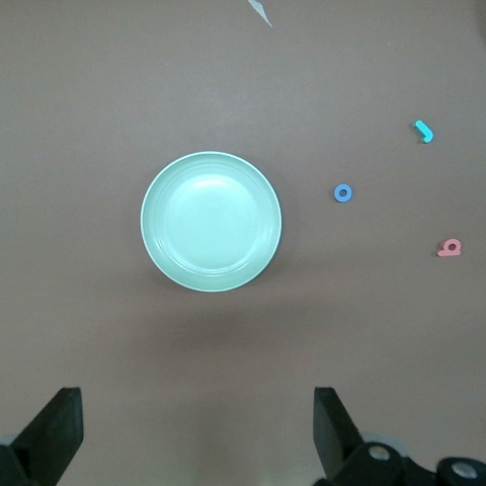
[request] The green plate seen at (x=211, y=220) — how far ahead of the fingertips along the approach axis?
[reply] 16.3 inches more.
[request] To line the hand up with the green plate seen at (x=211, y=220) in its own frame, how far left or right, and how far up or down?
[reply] Shift 0.4 inches to the left and 2.6 inches up.
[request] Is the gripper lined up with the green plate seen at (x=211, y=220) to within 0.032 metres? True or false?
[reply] False.
